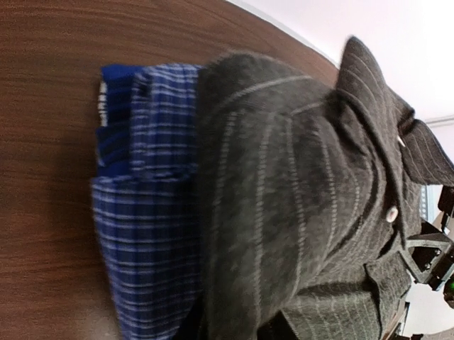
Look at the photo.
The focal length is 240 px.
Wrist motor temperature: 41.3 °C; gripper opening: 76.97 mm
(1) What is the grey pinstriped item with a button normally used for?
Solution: Wearing as clothing
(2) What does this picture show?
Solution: A grey pinstriped garment is bunched up beside a folded blue checked cloth on a dark brown wooden surface, with parts of a gripper at the edge.
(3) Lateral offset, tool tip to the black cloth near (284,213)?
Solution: 1.5 centimetres to the right
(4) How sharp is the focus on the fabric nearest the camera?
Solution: The nearest fabric looks soft and somewhat blurry.
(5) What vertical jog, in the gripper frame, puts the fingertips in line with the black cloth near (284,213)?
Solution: 4.6 centimetres up
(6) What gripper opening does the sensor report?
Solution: 76.97 mm
